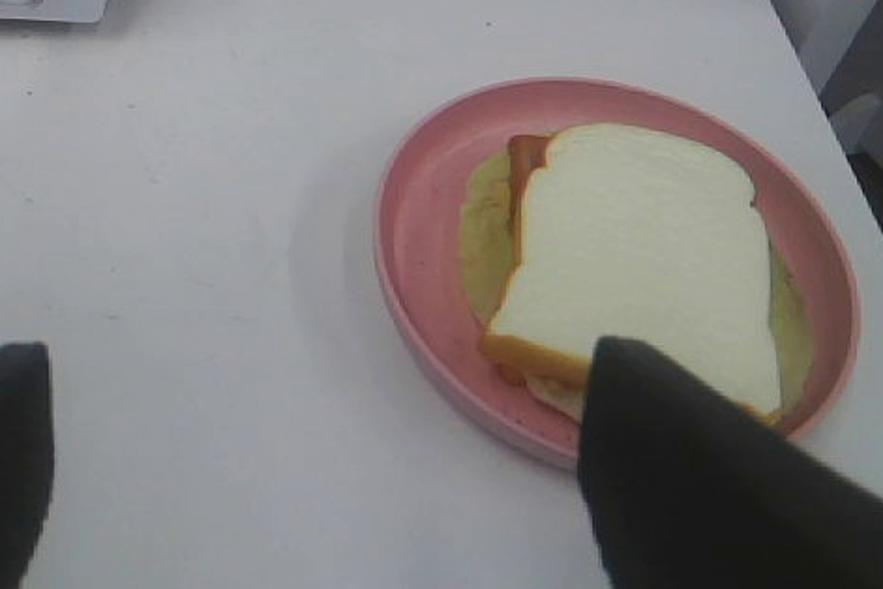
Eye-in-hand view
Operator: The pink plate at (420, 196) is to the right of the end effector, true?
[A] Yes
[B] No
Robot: [A] Yes
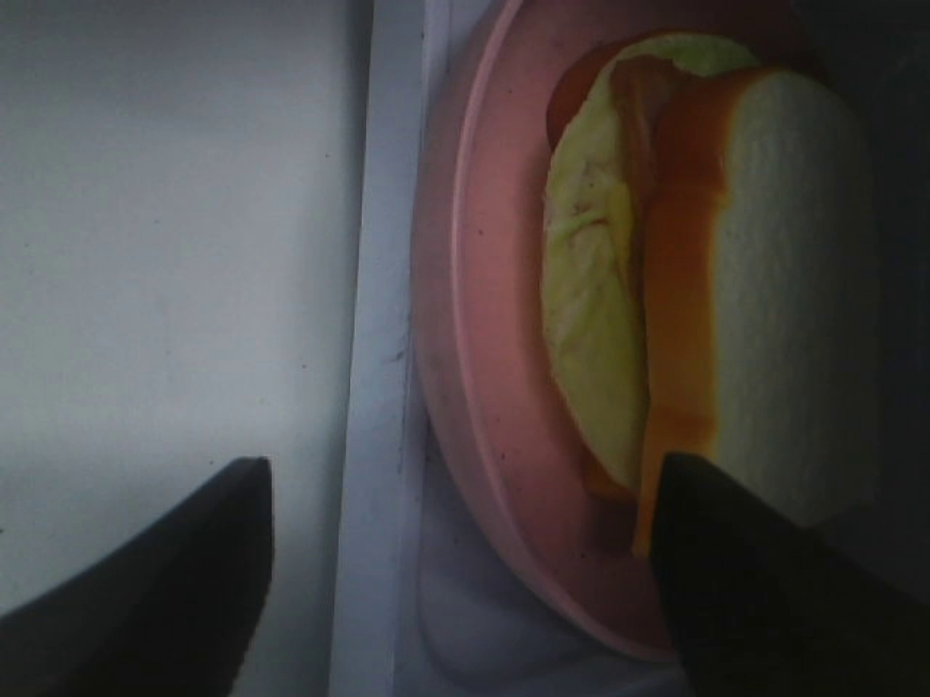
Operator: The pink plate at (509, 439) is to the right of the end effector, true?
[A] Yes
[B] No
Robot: [A] Yes
